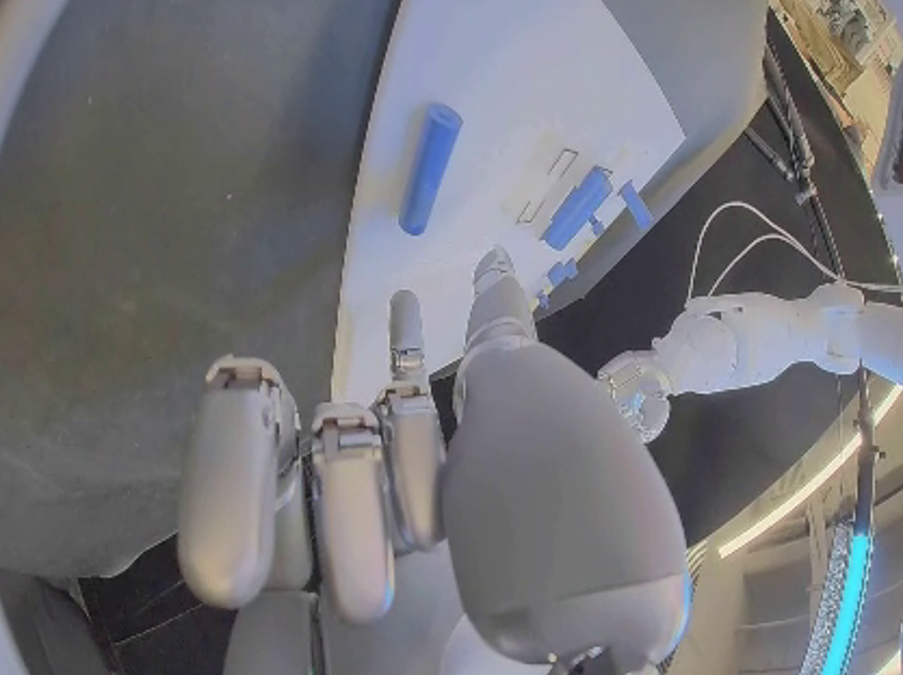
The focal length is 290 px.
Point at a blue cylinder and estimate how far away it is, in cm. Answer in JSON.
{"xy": [442, 124], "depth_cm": 9.3}
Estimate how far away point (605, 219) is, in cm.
33.0
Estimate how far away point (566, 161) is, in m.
0.161
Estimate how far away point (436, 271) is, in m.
0.208
